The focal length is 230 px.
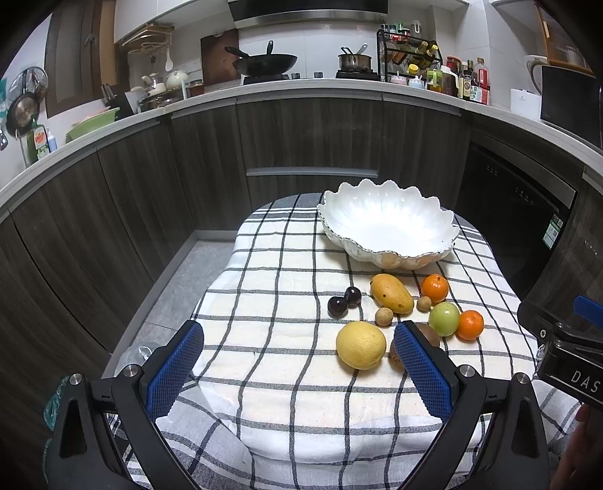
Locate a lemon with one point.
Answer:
[360, 345]

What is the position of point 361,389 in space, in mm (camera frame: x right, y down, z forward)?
(73, 154, 231)

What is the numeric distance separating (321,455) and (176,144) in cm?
122.7

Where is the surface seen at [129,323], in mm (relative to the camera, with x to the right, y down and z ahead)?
(-711, 281, 748)

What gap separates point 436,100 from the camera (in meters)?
0.634

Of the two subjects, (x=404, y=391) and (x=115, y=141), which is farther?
(x=115, y=141)

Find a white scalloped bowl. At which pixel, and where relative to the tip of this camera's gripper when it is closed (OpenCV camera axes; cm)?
[388, 230], offset (19.3, -9.1, 33.8)

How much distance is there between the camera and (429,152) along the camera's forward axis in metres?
0.802

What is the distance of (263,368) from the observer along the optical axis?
26.1 centimetres

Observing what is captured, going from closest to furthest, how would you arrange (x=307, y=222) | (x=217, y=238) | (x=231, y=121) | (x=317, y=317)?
(x=317, y=317)
(x=307, y=222)
(x=231, y=121)
(x=217, y=238)

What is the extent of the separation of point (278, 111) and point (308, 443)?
3.265 ft

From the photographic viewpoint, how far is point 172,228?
104.2 cm

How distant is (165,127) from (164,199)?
0.357m

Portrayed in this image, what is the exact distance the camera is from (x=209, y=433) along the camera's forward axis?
171 millimetres

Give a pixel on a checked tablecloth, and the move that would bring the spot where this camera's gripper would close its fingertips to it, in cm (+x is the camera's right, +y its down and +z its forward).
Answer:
(279,339), offset (-2.6, 7.6, 16.4)

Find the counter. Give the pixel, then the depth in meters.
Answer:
[302,83], 0.695 meters

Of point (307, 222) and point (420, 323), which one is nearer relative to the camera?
point (420, 323)

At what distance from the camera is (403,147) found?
0.813 meters

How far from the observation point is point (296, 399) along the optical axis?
0.746ft

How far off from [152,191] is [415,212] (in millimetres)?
1017

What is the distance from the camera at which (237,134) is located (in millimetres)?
879
